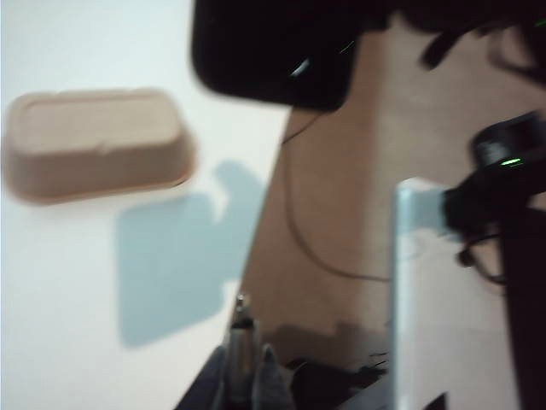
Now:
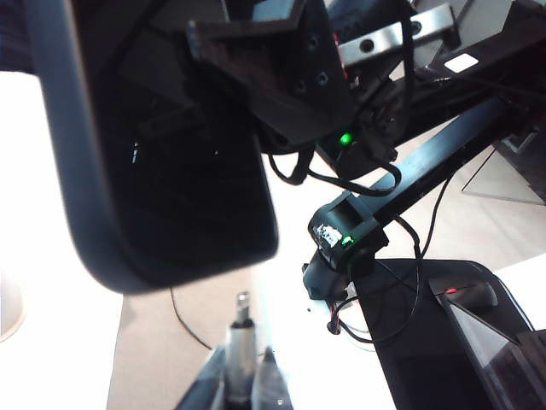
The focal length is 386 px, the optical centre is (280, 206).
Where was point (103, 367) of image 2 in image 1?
[246, 230]
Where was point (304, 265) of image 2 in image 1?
[449, 190]
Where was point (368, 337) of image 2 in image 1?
[501, 279]
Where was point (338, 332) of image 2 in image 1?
[466, 265]
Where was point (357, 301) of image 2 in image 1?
[496, 239]
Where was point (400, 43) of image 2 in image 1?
out of view
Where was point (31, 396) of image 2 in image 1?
[189, 236]
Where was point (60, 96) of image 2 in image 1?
moved
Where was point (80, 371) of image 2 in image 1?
[228, 228]
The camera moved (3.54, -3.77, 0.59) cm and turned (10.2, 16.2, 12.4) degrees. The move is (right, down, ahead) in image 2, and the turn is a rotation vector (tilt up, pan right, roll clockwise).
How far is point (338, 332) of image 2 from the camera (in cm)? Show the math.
Same point in image 1: (466, 265)
Lens distortion: small
Corrected for the turn = (466, 265) rotated by (-10.2, -16.2, -12.4) degrees = (364, 301)
Shift in y = 301 - 332 = -31 px
Pixels from centre = 301 - 206 = 95 px
Depth = (focal length × move down - pixels from centre × move ahead) / shift = (386 × (-3.77) - 95 × 0.59) / (-31) = (-1455.22 - 56.05) / (-31) = -1511.27 / (-31) = 48.8 cm
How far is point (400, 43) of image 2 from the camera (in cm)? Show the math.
Same point in image 1: out of view, so can't triangulate
Depth by eye ≈ 17.4 cm
